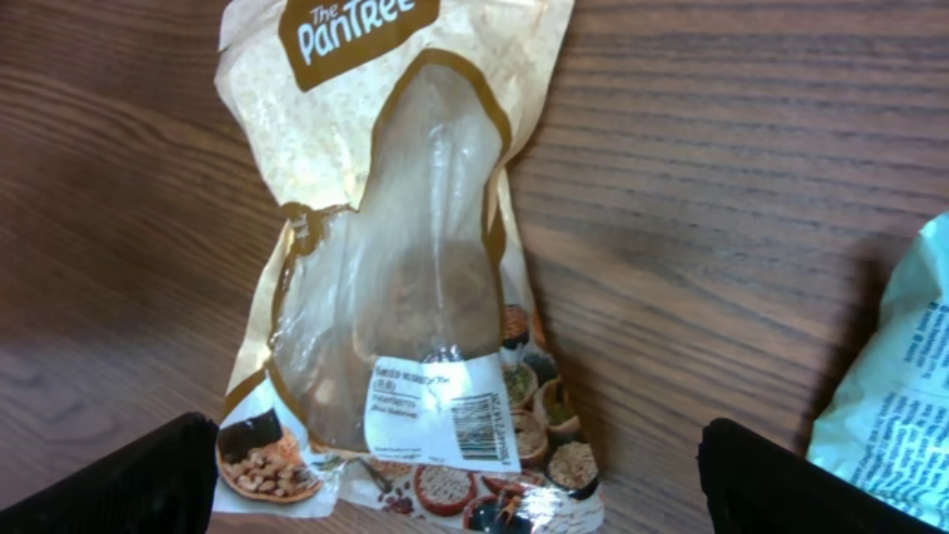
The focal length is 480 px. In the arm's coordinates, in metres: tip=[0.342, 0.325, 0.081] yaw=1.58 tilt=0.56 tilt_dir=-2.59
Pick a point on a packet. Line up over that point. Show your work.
Packet: pixel (401, 414)
Where the gripper would land: (524, 387)
Offset right in the image ≈ -0.037 m
Offset up in the image ≈ -0.010 m
Image right, in the arm's axes = (cos(yaw), sin(yaw)) = (cos(1.58), sin(1.58)) = (-0.009, 1.000)
Image up, in the arm's axes = (-sin(yaw), cos(yaw)) = (-1.000, -0.009)
Move = offset right × image right + offset up × image up = -0.037 × (-0.009, 1.000) + (-0.010) × (-1.000, -0.009) = (0.010, -0.037) m
Goal = tip + move = (0.342, 0.325) + (0.010, -0.037) = (0.352, 0.288) m
Distance to move = √(0.010² + (-0.037)²) = 0.038 m
Lined up before the move (within 0.02 m)? 0.038 ≥ 0.02, so no
